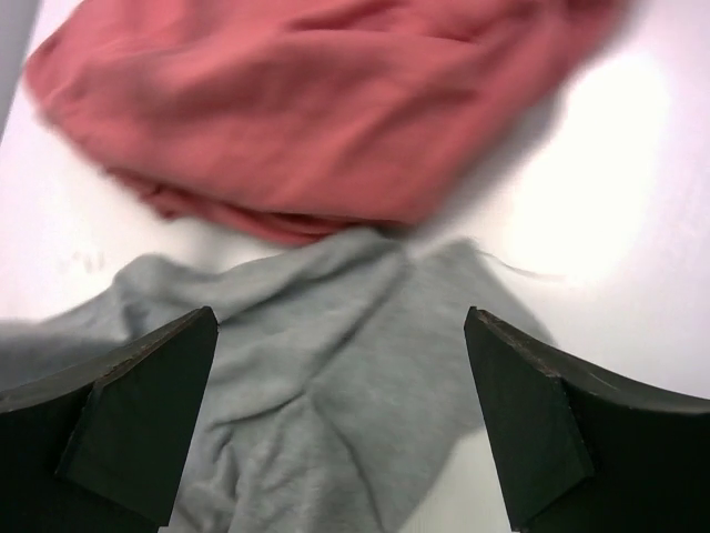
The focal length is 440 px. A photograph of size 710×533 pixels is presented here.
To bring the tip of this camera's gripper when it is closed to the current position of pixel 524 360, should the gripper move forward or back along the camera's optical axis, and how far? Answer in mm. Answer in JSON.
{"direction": "back", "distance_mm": 51}

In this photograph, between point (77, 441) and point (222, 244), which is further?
point (222, 244)

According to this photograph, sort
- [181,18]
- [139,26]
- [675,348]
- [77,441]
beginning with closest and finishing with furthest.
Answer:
[77,441] → [675,348] → [181,18] → [139,26]

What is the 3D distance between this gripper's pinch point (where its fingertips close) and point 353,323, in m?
0.06

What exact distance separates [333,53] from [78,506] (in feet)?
0.56

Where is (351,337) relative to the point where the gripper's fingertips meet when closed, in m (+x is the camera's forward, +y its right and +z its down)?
(0.066, 0.003, 0.016)

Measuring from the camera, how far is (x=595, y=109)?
19.0cm

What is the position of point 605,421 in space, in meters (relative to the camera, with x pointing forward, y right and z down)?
(0.066, 0.038, 0.024)

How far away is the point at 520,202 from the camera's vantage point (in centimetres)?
20.0

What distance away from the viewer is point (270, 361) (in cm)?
23.5

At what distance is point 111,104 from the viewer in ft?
0.82

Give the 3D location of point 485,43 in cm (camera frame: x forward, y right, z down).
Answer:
(17.7, 5.2, -9.1)

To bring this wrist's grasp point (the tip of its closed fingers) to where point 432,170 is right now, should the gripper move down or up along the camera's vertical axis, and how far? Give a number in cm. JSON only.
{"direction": "up", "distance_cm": 6.2}

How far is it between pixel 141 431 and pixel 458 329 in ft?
0.42

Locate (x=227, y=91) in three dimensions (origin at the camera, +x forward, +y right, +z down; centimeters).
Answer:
(20.4, -6.2, -8.3)

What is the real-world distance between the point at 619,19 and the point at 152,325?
12.31 inches

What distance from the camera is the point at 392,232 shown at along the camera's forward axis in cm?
22.8

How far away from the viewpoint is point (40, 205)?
415mm

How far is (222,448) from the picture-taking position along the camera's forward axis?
0.829 feet

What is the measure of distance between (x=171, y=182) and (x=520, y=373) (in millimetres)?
222

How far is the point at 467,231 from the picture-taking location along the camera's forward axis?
21.0 centimetres

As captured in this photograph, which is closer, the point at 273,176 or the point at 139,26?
the point at 273,176

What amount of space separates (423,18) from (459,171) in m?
0.07

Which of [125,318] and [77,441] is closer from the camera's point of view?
[77,441]

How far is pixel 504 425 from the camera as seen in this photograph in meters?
0.11

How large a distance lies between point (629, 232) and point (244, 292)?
193 mm

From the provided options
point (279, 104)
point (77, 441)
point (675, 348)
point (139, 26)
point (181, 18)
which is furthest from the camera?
point (139, 26)
